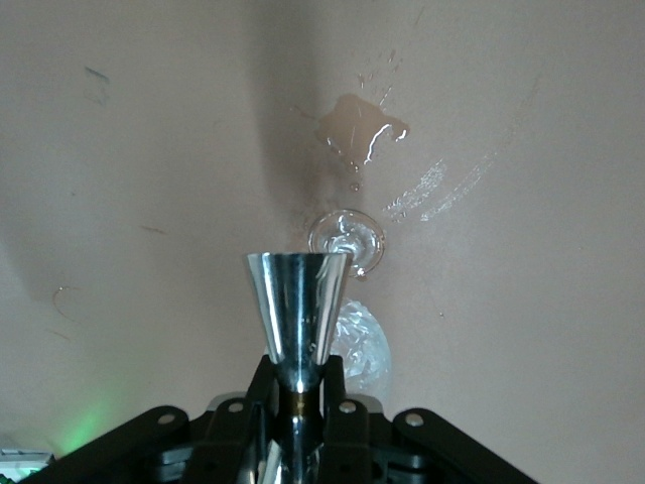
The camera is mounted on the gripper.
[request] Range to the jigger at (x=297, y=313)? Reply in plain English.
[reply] From the viewpoint of this photo, the jigger at (x=297, y=313) is 0.128 m away.
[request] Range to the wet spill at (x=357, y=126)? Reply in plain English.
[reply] From the viewpoint of this photo, the wet spill at (x=357, y=126) is 0.298 m away.
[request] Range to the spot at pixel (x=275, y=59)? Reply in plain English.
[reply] From the viewpoint of this photo, the spot at pixel (x=275, y=59) is 0.281 m away.
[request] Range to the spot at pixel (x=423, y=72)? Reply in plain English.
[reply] From the viewpoint of this photo, the spot at pixel (x=423, y=72) is 0.272 m away.
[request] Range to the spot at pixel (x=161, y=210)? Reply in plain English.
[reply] From the viewpoint of this photo, the spot at pixel (x=161, y=210) is 0.361 m away.
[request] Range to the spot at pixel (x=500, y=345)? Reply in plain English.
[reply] From the viewpoint of this photo, the spot at pixel (x=500, y=345) is 0.393 m away.
